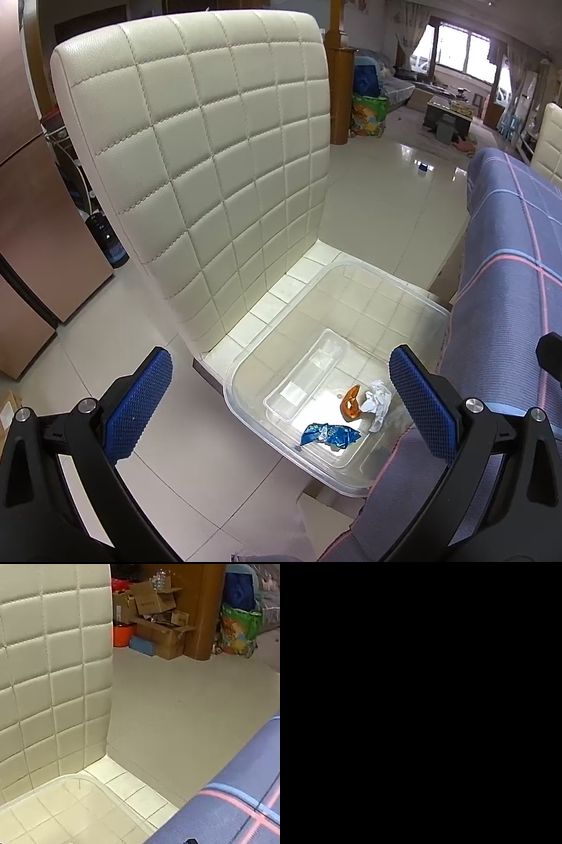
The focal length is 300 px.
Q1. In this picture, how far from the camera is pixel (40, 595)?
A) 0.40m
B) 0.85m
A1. A

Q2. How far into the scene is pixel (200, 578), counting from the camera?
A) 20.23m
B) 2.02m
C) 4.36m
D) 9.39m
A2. B

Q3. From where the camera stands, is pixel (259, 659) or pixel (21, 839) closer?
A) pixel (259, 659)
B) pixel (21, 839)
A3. B

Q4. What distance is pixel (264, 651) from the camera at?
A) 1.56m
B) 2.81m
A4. B

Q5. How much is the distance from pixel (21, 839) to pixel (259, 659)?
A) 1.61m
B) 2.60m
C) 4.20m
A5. B

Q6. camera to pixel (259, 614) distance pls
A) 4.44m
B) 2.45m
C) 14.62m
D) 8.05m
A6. B

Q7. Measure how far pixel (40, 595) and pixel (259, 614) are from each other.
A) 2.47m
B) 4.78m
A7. A

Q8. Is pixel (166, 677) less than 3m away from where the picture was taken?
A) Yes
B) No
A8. A

